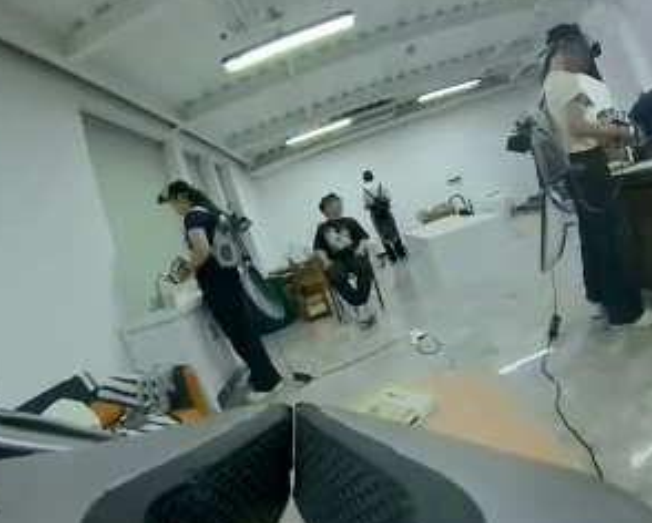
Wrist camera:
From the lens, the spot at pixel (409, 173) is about 505.5 cm away.
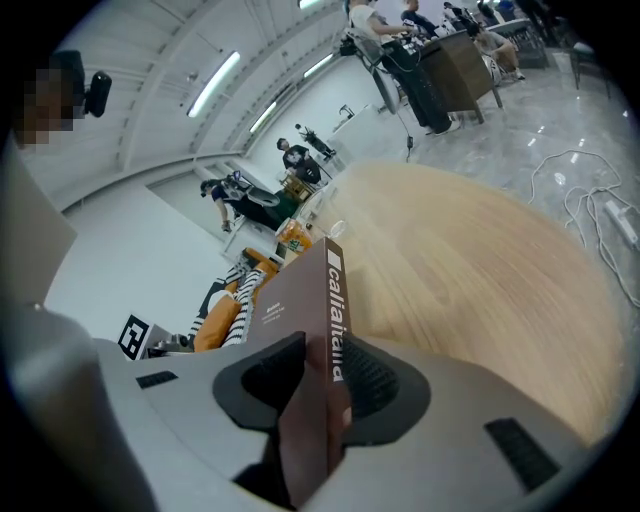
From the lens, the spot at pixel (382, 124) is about 224.5 cm away.
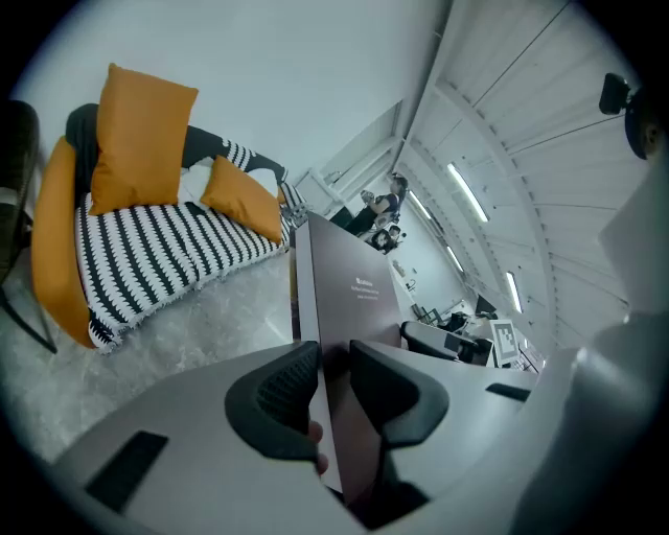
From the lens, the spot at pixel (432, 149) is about 262.5 cm away.
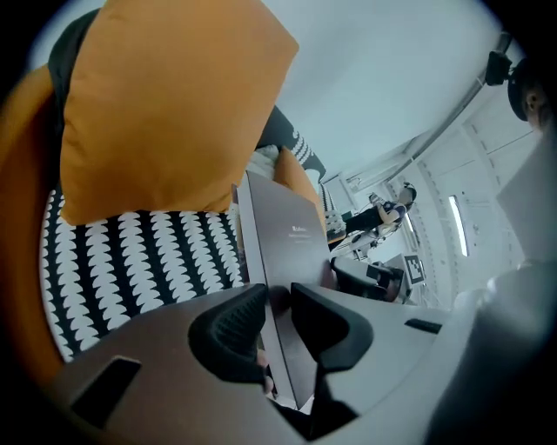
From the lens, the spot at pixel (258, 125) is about 23.1 cm away.
